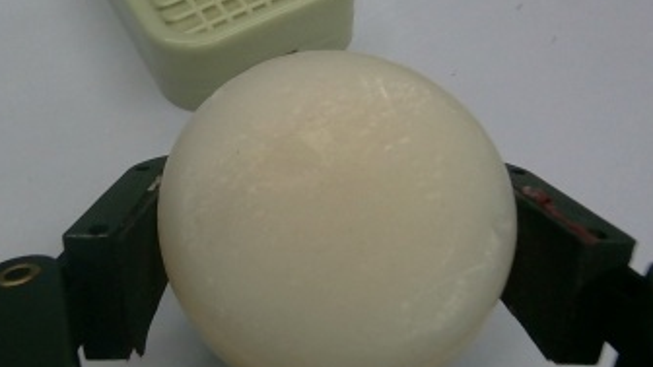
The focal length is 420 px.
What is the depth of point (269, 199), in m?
0.069
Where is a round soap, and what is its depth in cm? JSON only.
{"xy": [337, 216], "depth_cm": 6.8}
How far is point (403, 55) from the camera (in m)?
0.177
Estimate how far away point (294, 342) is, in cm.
6.3
